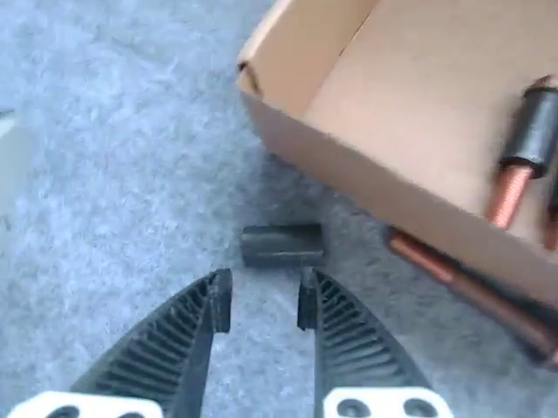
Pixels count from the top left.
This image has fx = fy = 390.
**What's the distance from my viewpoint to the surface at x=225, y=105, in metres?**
0.217

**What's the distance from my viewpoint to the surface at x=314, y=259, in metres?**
0.171

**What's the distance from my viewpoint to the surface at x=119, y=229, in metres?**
0.201

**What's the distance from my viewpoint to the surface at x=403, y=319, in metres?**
0.162

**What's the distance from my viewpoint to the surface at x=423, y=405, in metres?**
0.077

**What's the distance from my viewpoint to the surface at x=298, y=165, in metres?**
0.180

